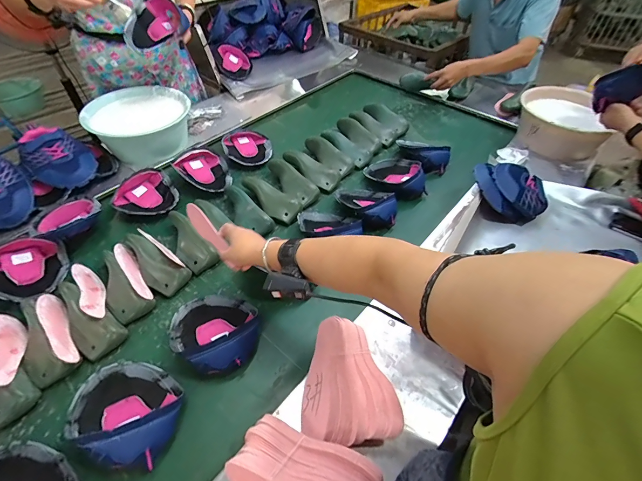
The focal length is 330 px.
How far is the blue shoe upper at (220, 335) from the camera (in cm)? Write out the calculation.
Endpoints: (168, 333), (260, 333)
Real size ≈ 18.4 cm
Apparent size = 260 - 168 = 92 px
Depth = focal length * real size / apparent size = 330 * 18.4 / 92 = 66.0 cm
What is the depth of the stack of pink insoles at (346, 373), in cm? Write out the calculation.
Endpoints: (346, 318), (346, 447)
Real size ≈ 21.8 cm
Apparent size = 447 - 318 = 129 px
Depth = focal length * real size / apparent size = 330 * 21.8 / 129 = 55.8 cm
